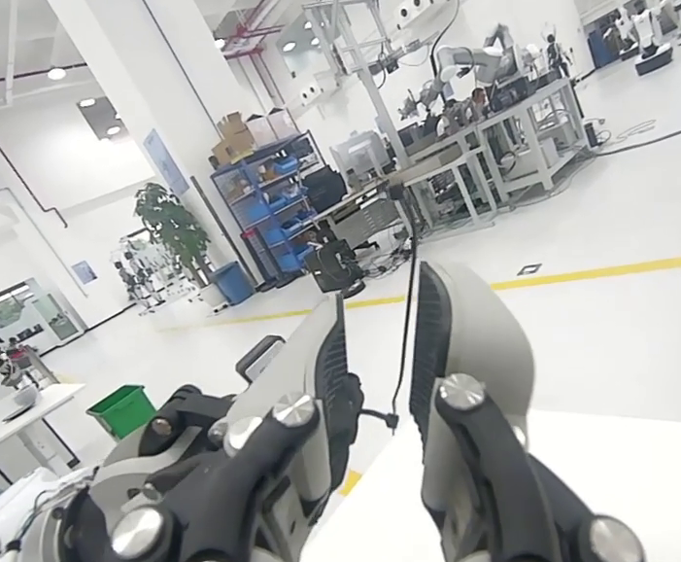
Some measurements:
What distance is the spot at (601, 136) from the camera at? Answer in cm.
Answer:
It's about 409.0 cm away.
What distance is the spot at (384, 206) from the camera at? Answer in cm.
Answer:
It's about 433.4 cm away.
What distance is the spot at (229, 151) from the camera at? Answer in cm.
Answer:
It's about 503.8 cm away.
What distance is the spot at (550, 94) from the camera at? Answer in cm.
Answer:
It's about 359.2 cm away.
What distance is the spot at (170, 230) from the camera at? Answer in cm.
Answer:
It's about 542.0 cm away.
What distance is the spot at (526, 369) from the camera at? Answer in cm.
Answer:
It's about 9.1 cm away.
